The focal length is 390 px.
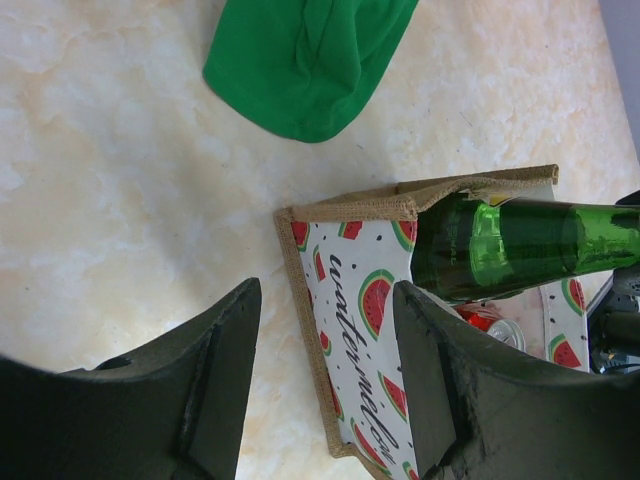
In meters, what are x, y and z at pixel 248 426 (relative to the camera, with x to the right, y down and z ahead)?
(-0.060, 0.146, 0.305)

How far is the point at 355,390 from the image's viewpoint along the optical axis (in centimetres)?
27.7

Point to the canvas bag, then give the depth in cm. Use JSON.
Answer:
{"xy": [352, 300], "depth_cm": 24.4}

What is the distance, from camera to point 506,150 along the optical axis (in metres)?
0.470

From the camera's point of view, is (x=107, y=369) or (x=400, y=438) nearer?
(x=107, y=369)

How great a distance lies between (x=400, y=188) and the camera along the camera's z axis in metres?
0.367

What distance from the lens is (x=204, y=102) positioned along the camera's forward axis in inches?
11.32

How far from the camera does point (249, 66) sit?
287 mm

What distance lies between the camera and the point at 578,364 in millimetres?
279

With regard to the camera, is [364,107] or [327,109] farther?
[364,107]

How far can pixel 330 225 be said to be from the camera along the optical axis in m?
0.251

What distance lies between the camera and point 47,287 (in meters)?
0.239

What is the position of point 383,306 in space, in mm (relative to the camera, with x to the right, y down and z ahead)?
(32, 36, 215)

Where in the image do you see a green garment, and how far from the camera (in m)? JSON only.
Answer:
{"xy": [300, 60], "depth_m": 0.296}

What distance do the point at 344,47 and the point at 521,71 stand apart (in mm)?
331

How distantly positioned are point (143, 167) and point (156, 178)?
11 mm

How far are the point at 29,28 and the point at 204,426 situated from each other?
10.77 inches

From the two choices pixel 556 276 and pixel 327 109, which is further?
pixel 327 109

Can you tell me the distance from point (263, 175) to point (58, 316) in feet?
0.555
